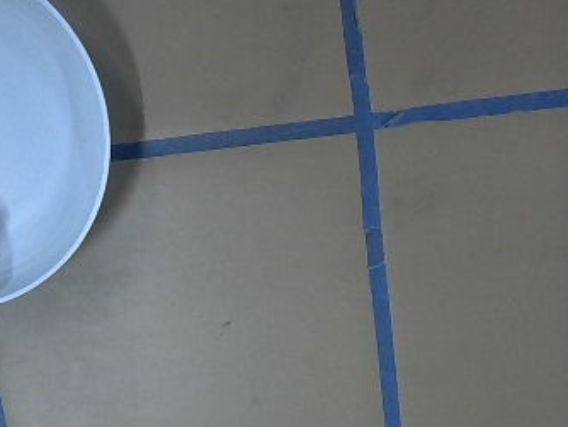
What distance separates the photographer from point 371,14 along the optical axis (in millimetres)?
452

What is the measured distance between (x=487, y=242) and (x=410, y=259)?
0.151 ft

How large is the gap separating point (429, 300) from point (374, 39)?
155mm

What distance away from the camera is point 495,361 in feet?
1.549

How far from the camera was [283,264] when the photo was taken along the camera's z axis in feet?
1.551

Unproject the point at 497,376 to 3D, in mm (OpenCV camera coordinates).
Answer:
(130, 99, 473)

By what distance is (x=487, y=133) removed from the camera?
456 millimetres

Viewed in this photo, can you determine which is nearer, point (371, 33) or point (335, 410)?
point (371, 33)

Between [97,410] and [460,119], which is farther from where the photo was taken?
[97,410]

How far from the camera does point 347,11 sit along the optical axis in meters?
0.452

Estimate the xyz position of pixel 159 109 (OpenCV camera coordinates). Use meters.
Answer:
(-0.072, -0.060, 0.467)

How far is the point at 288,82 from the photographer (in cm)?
45.9

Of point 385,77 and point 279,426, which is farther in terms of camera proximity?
point 279,426

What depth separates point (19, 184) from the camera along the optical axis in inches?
18.73

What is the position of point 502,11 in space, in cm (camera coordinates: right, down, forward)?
(12.2, -11.3, 44.7)

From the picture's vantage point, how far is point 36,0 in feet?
1.436

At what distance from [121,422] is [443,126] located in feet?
0.877

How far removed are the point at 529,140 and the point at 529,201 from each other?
35 millimetres

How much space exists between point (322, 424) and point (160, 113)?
21.2 centimetres

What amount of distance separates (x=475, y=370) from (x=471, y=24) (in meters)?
0.203

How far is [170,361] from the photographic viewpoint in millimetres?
485
